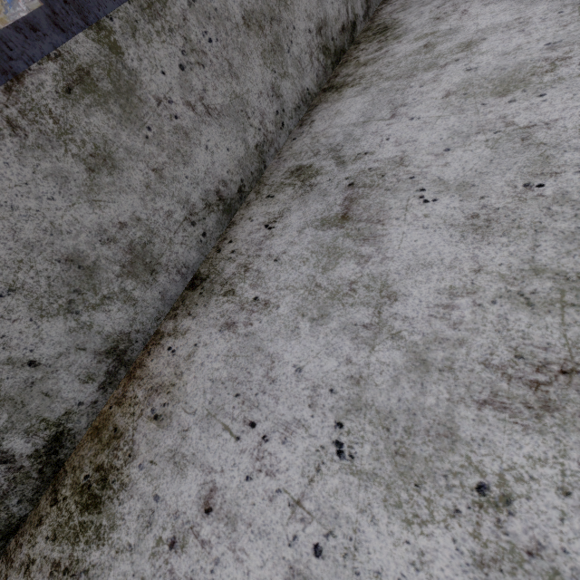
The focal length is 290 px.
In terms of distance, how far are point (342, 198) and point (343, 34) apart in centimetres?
168

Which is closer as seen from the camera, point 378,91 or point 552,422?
point 552,422

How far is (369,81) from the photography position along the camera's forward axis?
172cm

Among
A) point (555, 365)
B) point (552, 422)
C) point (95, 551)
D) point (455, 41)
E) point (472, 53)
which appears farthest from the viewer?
point (455, 41)

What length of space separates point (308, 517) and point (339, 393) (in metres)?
0.27

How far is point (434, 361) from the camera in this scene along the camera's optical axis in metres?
0.71

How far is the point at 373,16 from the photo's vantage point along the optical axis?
7.66 ft

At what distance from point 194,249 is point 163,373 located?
21.7 inches

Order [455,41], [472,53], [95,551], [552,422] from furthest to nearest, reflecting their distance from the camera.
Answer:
[455,41] → [472,53] → [95,551] → [552,422]

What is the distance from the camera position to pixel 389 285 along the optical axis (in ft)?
2.89

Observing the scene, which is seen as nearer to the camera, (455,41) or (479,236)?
(479,236)

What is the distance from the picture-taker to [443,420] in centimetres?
63

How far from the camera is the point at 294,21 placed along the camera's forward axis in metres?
1.63

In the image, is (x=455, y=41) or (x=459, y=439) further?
(x=455, y=41)

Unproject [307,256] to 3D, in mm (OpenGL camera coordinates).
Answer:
(67, 125, -1094)

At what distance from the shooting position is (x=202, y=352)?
1036mm

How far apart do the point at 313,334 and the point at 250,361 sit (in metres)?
0.22

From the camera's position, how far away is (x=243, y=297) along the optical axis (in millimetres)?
1111

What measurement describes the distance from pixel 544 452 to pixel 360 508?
1.21 ft

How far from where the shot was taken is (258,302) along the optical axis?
1064 millimetres

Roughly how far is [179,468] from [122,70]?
1279mm

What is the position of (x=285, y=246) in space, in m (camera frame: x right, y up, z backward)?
(-0.02, 0.18, -1.18)

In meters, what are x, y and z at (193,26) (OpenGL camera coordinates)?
(-0.38, 1.05, -1.15)
